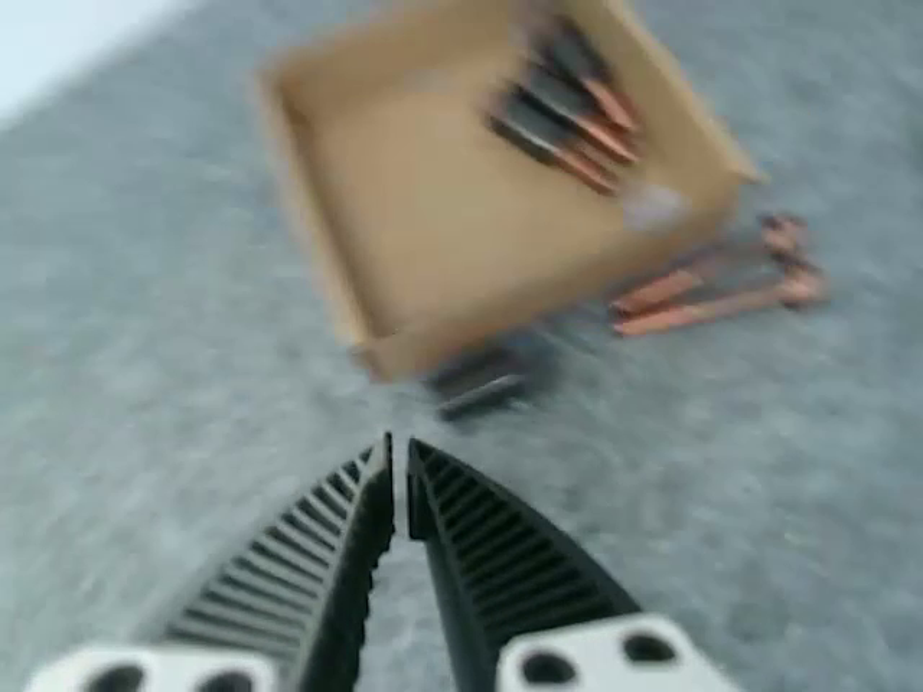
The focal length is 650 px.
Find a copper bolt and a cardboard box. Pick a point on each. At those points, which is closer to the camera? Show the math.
Copper bolt: at (802, 287), depth ≈ 26.3 cm
Cardboard box: at (443, 238), depth ≈ 32.6 cm
Comparison: 26.3 < 32.6
Answer: copper bolt
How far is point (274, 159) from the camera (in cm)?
35.7
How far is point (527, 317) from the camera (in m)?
0.276
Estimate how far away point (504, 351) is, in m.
0.271
